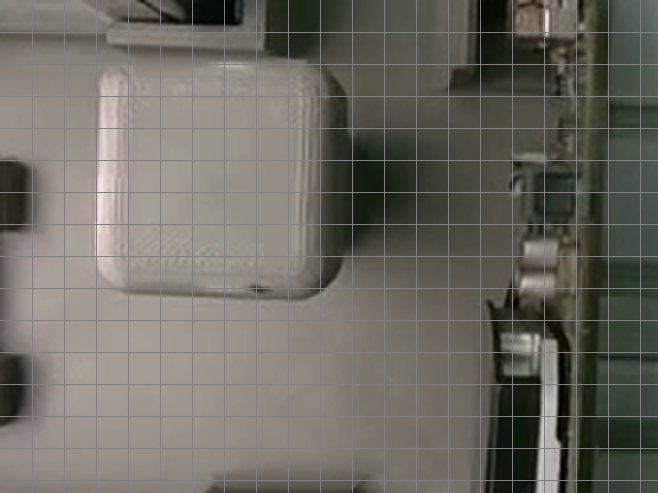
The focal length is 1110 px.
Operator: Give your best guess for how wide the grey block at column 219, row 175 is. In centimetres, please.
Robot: approximately 2.9 centimetres
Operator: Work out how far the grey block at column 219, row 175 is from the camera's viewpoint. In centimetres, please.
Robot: approximately 13.0 centimetres
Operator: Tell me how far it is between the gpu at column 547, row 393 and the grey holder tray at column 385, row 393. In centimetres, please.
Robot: approximately 8.4 centimetres
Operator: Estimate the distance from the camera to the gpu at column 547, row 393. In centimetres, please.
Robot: approximately 19.6 centimetres
